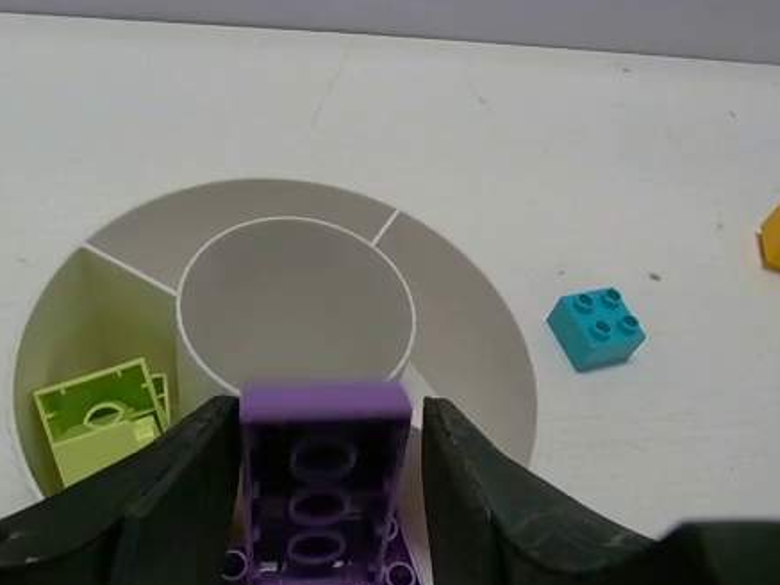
Input: If this photo were printed on thin paper and viewed from the printed side, on which side would the round white divided dish located at (104,314) be: right or left?
Output: left
Input: If the small cyan lego located at (595,329) and the bright green lego located at (127,421) swapped places, would the small cyan lego located at (595,329) end up farther left in the picture?
Output: yes
Input: Which has fewer pixel columns between it and the image's left edge: the bright green lego located at (127,421) or the small cyan lego located at (595,329)?
Output: the bright green lego
Input: By the rule that equal-sized things look smaller with distance, which of two equal-sized objects at these positions would seem largest, the bright green lego located at (127,421) or the small cyan lego located at (595,329)?
Output: the bright green lego
Input: Suppose the small cyan lego located at (595,329) were placed in the bright green lego located at (127,421)'s spot. Would it appear smaller in the camera image than it does now?
Output: no
Input: Starting a slow downward pan at the top of the picture, which would a viewer see before the other: the bright green lego located at (127,421) or the small cyan lego located at (595,329)?
Output: the small cyan lego
